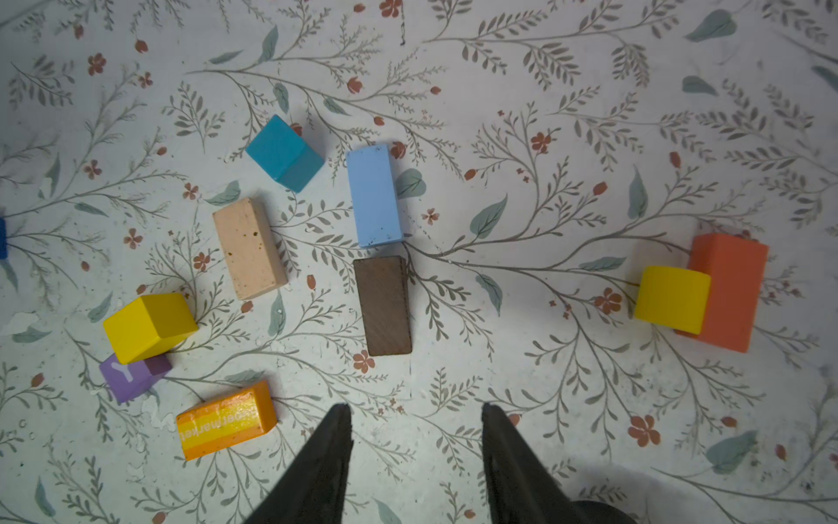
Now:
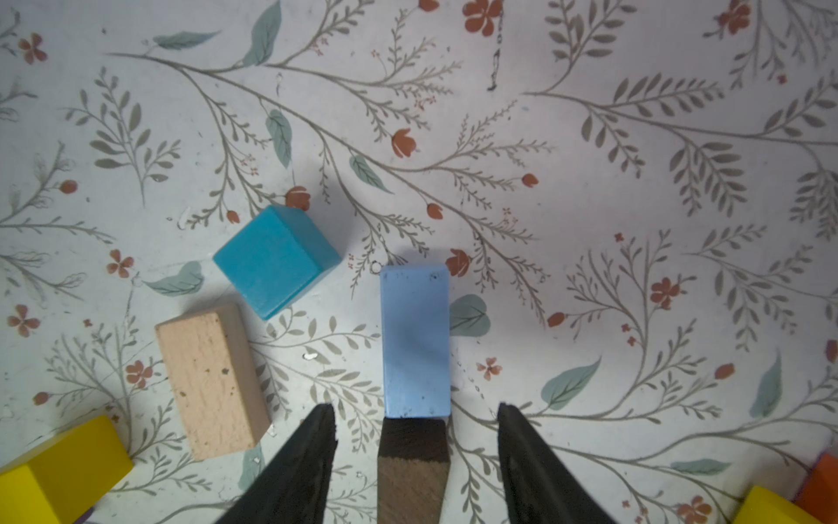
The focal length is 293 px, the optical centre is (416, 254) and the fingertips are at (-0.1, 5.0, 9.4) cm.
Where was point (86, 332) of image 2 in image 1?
[169, 239]
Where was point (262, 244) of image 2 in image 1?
[271, 133]
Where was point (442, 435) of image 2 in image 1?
[400, 258]
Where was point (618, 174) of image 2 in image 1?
[491, 75]
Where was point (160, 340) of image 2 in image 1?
[215, 222]
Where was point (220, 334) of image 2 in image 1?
[251, 210]
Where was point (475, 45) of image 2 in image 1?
[389, 23]
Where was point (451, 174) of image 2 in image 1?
[386, 96]
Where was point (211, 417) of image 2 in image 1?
[248, 266]
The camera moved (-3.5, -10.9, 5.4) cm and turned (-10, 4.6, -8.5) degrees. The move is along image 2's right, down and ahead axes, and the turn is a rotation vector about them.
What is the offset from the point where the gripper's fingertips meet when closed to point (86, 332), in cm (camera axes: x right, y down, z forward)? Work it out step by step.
Match in image 1: (169, 239)
Lens distortion: small
Without the rotation = (169, 239) rotated by (10, -4.6, 8.5) degrees = (125, 141)
Disparity in y = 141 − 332 = -191 px
Pixels from centre = 141 − 254 = -113 px
Depth = (focal length × move down − pixels from centre × move ahead) / disparity = (293 × (-10.9) − (-113) × 5.4) / (-191) = (-3193.7 − (-610.2)) / (-191) = -2583.5 / (-191) = 13.5 cm
Right of the camera ≈ -15.3 cm
Down from the camera ≈ 3.4 cm
From the fingertips = (right, down, depth) − fingertips = (-15.3, 3.4, 13.5) − (-0.1, 5.0, 9.4) = (-15.2, -1.6, 4.1) cm
Between the fingers? no
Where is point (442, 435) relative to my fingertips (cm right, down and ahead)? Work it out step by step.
Match in image 1: (400, 258)
Lens distortion: small
Without the rotation = (400, 258) rotated by (10, -4.6, 8.5) degrees = (379, 202)
Disparity in y = 202 − 435 = -233 px
Pixels from centre = 202 − 254 = -52 px
Depth = (focal length × move down − pixels from centre × move ahead) / disparity = (293 × (-10.9) − (-52) × 5.4) / (-233) = (-3193.7 − (-280.8)) / (-233) = -2912.9 / (-233) = 12.5 cm
Right of the camera ≈ 1.1 cm
Down from the camera ≈ 7.2 cm
From the fingertips = (right, down, depth) − fingertips = (1.1, 7.2, 12.5) − (-0.1, 5.0, 9.4) = (1.2, 2.2, 3.1) cm
Between the fingers? no
